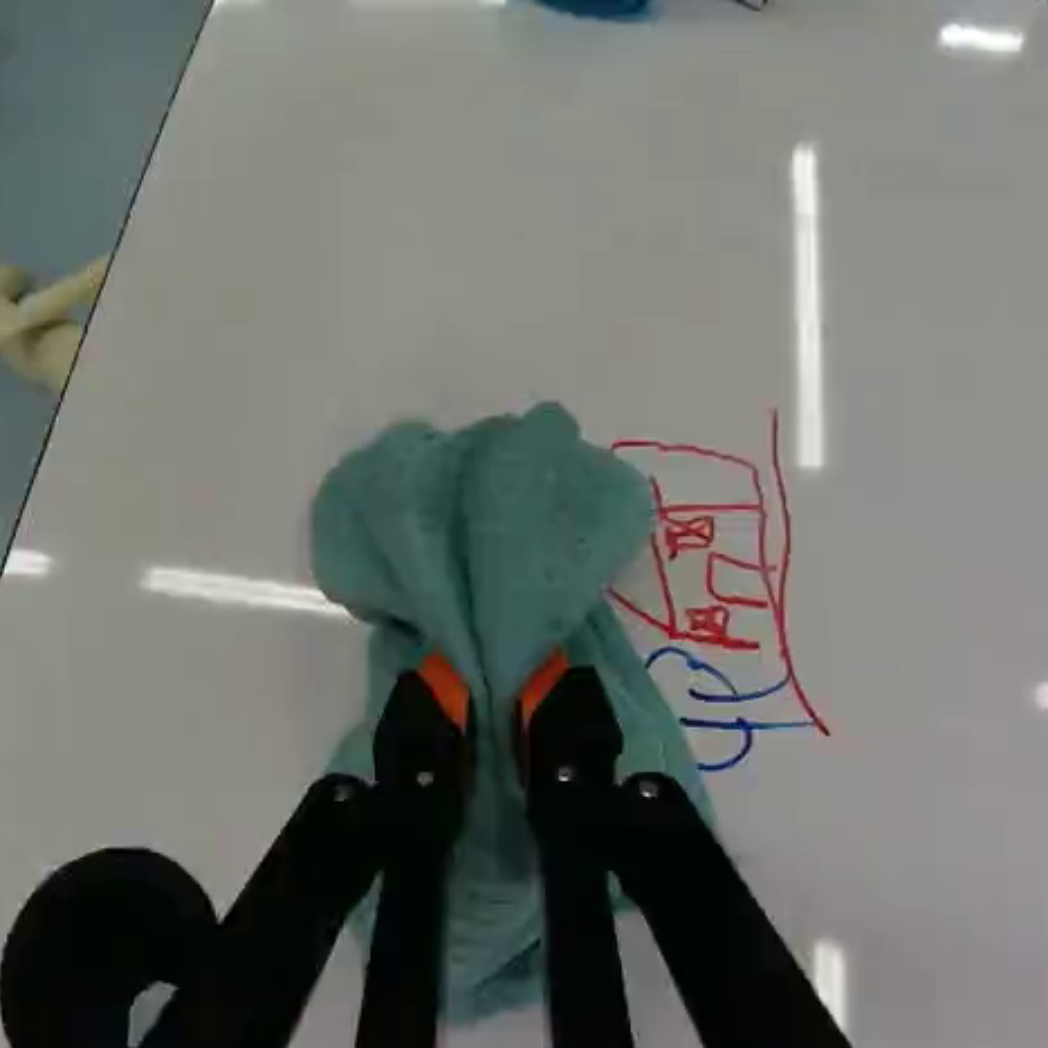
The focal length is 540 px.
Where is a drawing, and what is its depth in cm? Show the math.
Location: (710, 595)
Endpoints: (684, 444), (736, 763)
Apparent span = √((736 - 684)² + (763 - 444)²) = 323 px
Physical span ≈ 14.8 cm
Distance from the camera = focal length × physical span / apparent span = 540 × 14.8 / 323 = 24.7 cm
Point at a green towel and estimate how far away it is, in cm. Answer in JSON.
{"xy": [476, 544], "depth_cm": 17.5}
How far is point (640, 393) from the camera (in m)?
0.27
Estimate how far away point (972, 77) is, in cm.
34.2
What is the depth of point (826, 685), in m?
0.23
